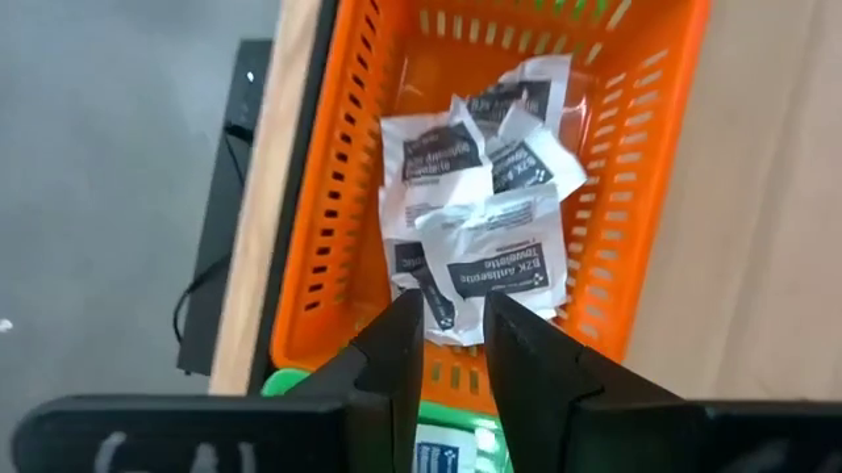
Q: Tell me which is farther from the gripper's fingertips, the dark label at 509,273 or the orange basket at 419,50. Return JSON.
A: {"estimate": "orange basket"}
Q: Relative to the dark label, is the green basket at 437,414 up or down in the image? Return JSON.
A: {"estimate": "down"}
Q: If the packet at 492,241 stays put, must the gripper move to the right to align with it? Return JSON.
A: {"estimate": true}
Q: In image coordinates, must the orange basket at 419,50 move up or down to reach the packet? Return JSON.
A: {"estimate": "down"}
